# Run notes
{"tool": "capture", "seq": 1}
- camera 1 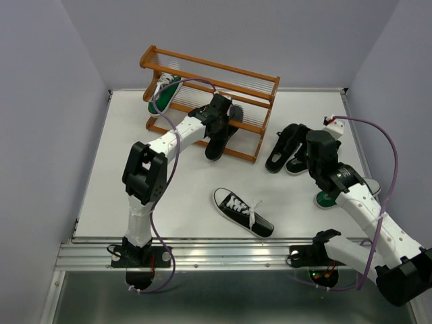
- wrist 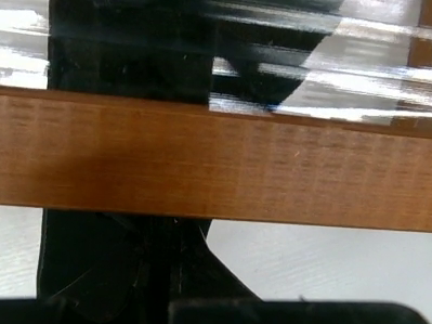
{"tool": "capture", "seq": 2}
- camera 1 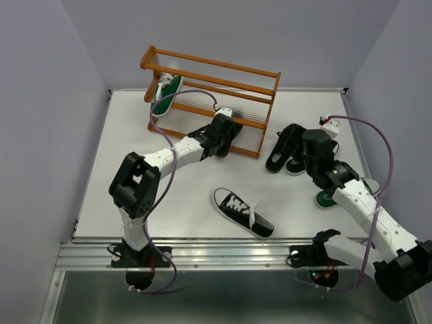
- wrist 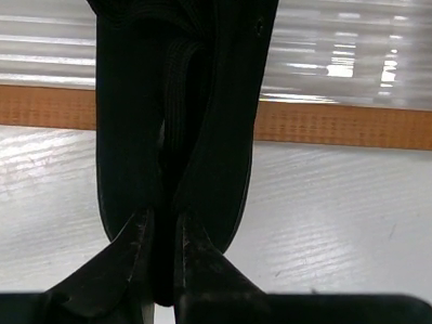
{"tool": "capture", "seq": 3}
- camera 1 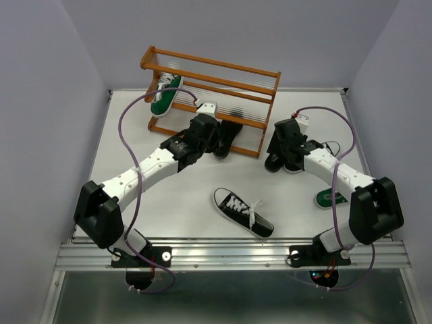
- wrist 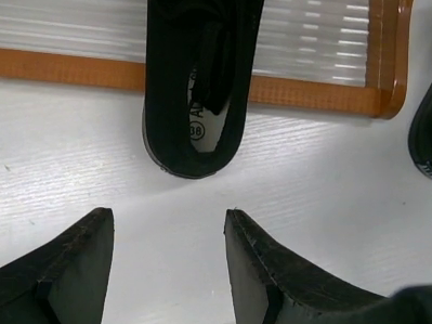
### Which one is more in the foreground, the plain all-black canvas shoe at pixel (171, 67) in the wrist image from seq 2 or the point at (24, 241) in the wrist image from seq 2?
the plain all-black canvas shoe at pixel (171, 67) in the wrist image from seq 2

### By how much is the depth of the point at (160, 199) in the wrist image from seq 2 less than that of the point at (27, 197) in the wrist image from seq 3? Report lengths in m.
0.149 meters

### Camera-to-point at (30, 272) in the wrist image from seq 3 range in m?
0.086 meters

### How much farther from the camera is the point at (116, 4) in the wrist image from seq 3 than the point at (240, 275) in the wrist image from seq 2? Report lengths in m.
0.235 meters

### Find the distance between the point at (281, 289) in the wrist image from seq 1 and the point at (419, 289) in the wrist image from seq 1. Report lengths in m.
0.098 meters

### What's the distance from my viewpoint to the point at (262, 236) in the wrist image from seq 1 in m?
0.260 meters

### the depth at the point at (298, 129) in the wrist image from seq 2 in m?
0.215 meters

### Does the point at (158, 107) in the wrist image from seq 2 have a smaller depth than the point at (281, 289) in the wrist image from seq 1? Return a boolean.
true

